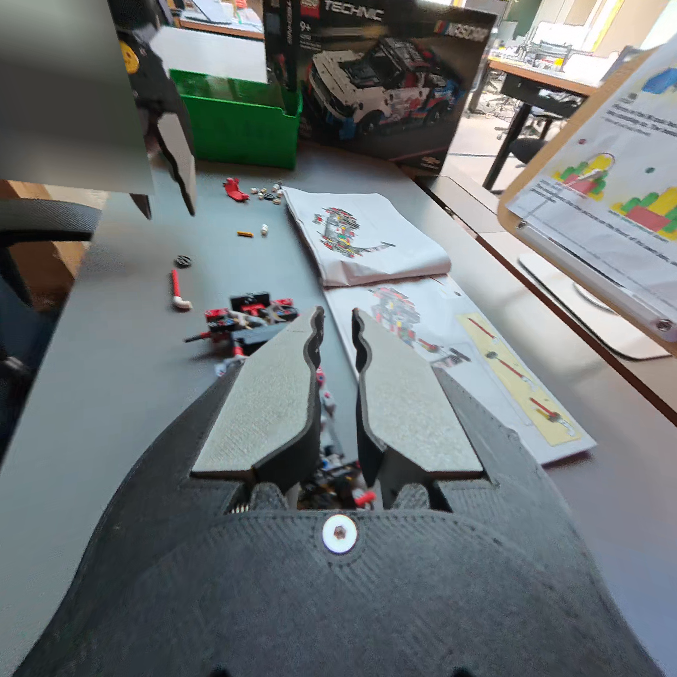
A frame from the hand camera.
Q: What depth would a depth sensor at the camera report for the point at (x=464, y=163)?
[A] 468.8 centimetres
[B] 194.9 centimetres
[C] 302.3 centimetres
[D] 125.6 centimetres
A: C
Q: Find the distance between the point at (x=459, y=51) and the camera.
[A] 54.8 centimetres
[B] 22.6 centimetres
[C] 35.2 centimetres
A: A
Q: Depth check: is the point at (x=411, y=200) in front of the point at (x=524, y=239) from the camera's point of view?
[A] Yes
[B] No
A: B
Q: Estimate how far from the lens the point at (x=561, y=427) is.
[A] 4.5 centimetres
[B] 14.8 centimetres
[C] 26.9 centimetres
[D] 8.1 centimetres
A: C
